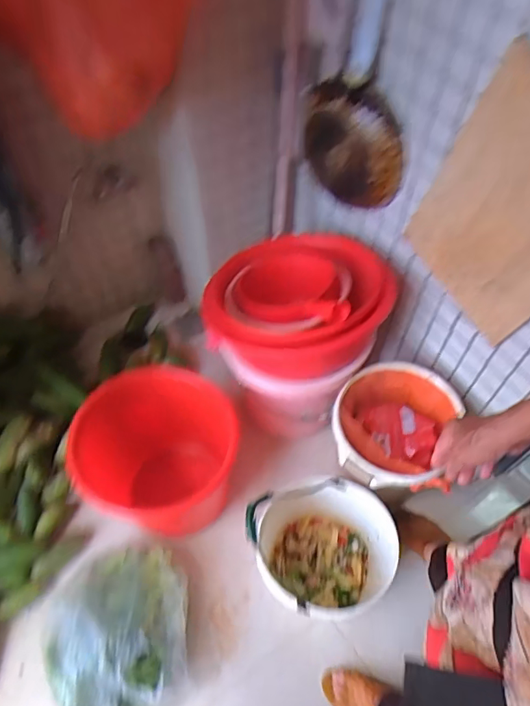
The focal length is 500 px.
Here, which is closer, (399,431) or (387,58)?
(387,58)

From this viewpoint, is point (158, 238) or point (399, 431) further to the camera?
point (158, 238)

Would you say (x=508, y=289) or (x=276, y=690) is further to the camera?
(x=276, y=690)

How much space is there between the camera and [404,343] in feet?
3.853

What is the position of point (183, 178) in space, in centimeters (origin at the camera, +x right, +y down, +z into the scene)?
(-17.5, -36.7, 116.8)

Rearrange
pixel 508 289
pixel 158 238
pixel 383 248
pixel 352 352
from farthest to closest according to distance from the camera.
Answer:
pixel 158 238 → pixel 383 248 → pixel 352 352 → pixel 508 289

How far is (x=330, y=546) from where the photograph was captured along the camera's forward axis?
3.596 ft

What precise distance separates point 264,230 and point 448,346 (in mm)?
565

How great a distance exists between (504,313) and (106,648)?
0.953m

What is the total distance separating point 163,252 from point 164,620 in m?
0.978

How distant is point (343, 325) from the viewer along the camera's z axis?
3.024 ft

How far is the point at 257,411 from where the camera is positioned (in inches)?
50.82

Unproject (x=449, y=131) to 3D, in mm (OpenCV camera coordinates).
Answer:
(299, -349, 864)

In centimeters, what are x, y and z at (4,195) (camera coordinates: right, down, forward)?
(-49.0, -28.7, 102.0)

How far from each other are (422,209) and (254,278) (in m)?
0.356

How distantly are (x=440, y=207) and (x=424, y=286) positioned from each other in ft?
0.636

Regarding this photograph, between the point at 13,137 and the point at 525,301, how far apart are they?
96.6cm

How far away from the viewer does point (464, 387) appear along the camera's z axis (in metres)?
1.086

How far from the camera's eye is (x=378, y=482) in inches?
37.84

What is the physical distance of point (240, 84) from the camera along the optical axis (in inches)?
39.10

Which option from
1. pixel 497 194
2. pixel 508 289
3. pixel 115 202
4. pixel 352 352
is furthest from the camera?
pixel 115 202

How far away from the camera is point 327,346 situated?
2.991ft

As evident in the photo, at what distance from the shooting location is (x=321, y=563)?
1.096 metres
